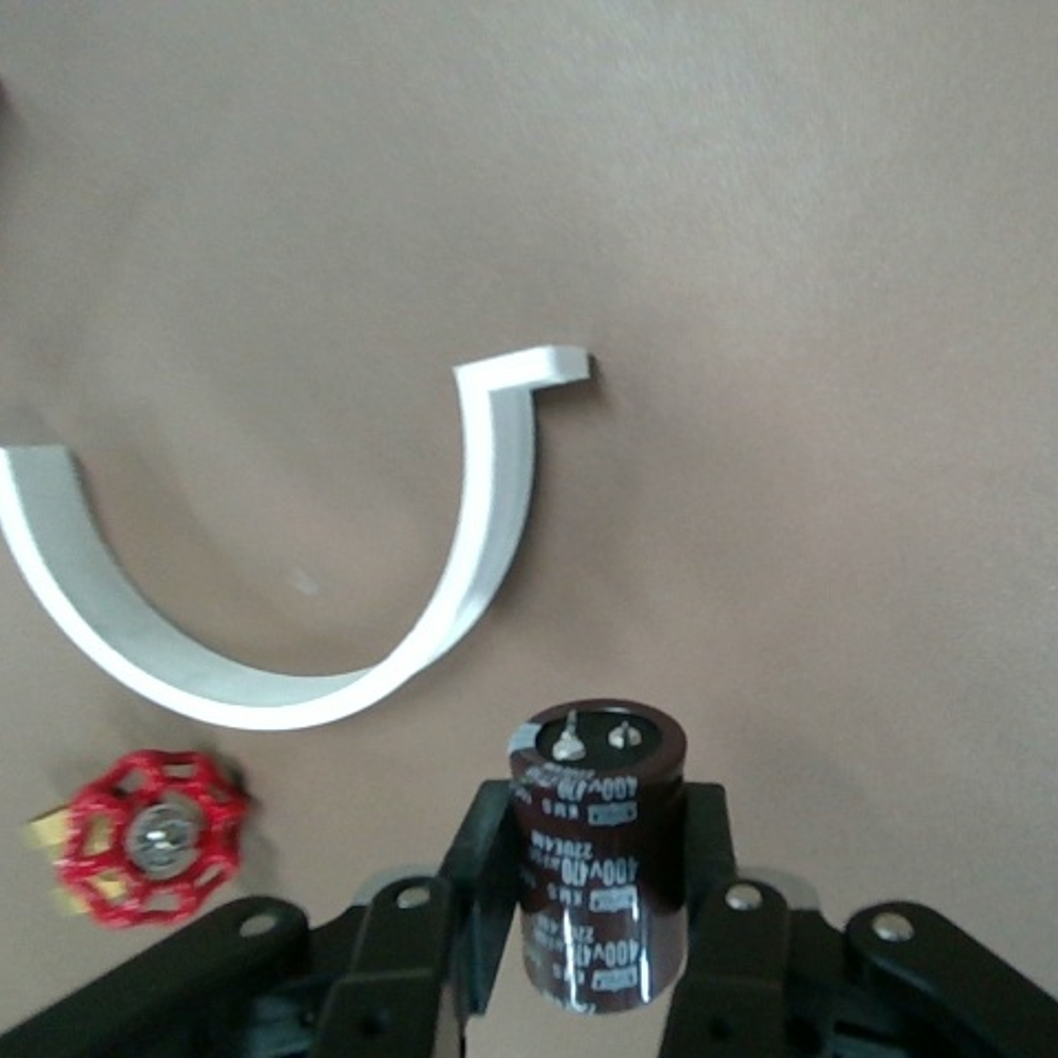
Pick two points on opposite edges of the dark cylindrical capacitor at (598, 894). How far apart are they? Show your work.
True size ≈ 5.1 cm
Opposite edges: (598, 699), (598, 1012)
Apparent size = 1012 - 699 = 313 px
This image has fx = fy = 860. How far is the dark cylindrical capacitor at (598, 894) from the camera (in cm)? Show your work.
Distance from the camera = focal length × true size / apparent size = 860 × 5.1 / 313 = 14.0 cm
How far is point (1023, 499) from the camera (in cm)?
20.1
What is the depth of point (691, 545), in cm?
22.2
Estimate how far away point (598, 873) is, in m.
0.14
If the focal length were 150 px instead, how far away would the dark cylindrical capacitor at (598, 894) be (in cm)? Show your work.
Distance from the camera = focal length × true size / apparent size = 150 × 5.1 / 313 = 2.4 cm
